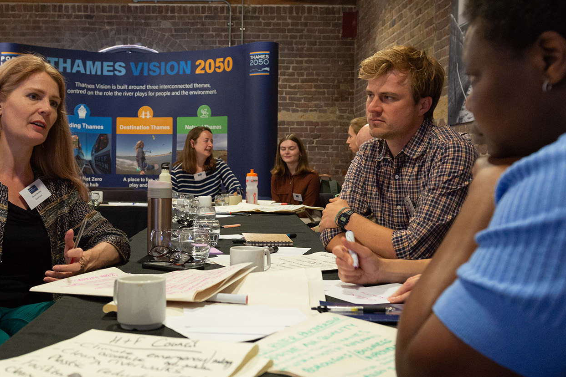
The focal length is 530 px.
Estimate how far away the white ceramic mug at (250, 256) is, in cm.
146.2
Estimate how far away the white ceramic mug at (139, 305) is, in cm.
93.6
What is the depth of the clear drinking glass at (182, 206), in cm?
273.0
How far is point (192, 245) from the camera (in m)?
1.631
